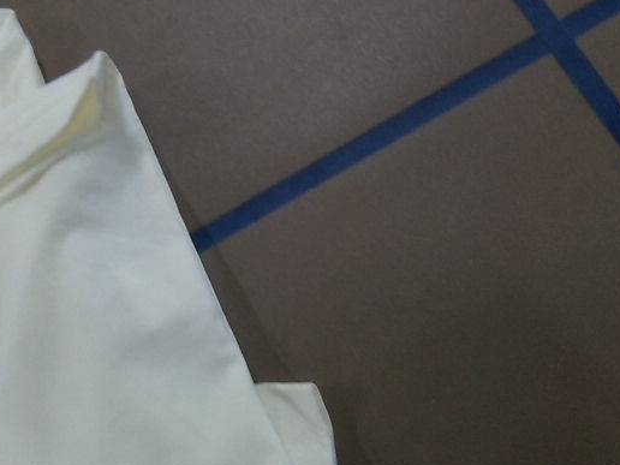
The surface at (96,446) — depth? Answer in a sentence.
I'd estimate 21.5 cm.
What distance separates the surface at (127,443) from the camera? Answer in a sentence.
That's 21.2 cm.
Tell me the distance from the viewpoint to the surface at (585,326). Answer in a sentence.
It's about 20.6 cm away.
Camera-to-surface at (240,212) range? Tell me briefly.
23.3 cm or so.
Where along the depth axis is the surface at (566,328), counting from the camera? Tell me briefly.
Close to 20.7 cm.
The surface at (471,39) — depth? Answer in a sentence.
It's about 23.4 cm away.
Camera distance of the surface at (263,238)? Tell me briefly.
Approximately 22.9 cm.
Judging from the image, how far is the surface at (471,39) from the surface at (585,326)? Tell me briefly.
Best guess: 12.2 cm.
